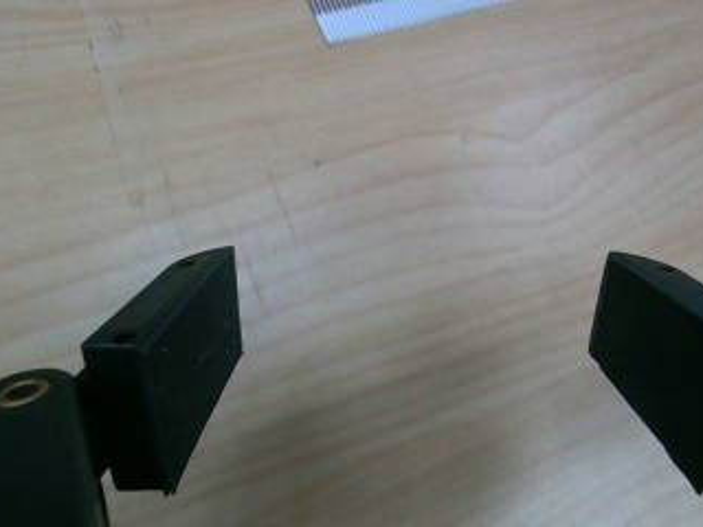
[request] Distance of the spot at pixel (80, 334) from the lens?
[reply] The distance between the lens and the spot at pixel (80, 334) is 13.0 centimeters.
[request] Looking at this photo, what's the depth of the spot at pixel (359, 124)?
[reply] The range from the camera to the spot at pixel (359, 124) is 15.4 centimeters.
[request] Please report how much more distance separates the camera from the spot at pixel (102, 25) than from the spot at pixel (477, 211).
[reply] Seen from the camera, the spot at pixel (102, 25) lies further off than the spot at pixel (477, 211) by about 2.4 centimeters.
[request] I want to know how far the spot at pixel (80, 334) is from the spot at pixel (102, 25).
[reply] The Euclidean distance from the spot at pixel (80, 334) to the spot at pixel (102, 25) measures 10.9 centimeters.
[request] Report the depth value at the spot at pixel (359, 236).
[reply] The camera sees the spot at pixel (359, 236) at a depth of 14.1 centimeters.
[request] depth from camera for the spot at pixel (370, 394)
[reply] Seen from the camera, the spot at pixel (370, 394) lies at a depth of 12.5 centimeters.
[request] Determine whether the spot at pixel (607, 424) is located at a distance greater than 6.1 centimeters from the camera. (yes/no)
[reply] Yes
